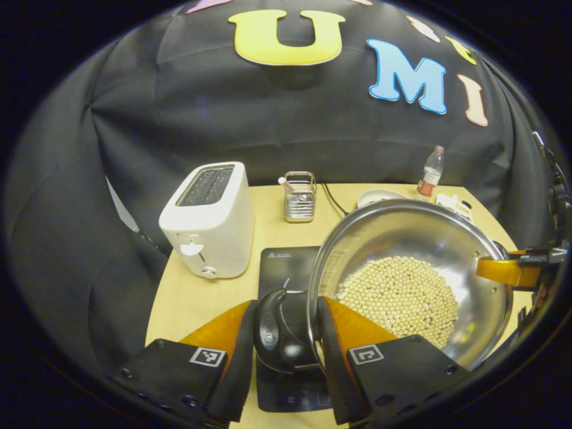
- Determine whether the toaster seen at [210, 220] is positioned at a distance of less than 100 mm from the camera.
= No
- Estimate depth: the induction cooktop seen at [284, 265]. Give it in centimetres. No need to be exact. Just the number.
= 35
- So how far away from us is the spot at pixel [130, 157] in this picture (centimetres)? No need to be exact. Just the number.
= 46
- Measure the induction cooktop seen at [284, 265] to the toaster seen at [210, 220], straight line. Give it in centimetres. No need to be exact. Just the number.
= 17
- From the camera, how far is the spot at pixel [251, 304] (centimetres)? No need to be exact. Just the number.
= 13
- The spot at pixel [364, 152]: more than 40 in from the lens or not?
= No
